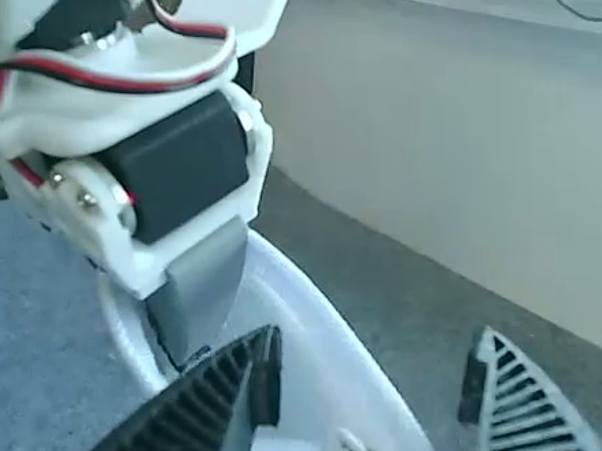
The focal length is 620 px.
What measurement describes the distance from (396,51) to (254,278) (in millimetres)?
470

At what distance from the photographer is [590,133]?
1.527 ft

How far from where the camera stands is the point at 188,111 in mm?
138

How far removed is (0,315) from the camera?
0.438m

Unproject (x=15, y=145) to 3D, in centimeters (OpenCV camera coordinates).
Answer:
(-6.1, -1.7, 13.6)

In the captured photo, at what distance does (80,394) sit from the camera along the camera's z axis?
0.376 metres

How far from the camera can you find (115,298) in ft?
0.492

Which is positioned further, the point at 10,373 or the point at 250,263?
the point at 10,373

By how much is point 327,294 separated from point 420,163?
0.556 feet

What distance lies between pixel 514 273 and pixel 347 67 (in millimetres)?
270

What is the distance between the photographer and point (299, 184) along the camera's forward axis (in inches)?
29.10

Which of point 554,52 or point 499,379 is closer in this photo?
point 499,379

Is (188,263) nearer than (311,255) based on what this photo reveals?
Yes

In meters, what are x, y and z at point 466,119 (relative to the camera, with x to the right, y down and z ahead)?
(0.148, -0.094, 0.546)

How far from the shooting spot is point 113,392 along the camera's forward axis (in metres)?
0.379

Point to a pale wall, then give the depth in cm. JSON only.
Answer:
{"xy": [534, 170], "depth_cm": 50.8}

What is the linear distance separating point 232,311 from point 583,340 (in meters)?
0.417

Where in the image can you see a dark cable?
(594, 18)

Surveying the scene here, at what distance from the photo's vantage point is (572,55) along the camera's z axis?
462 mm
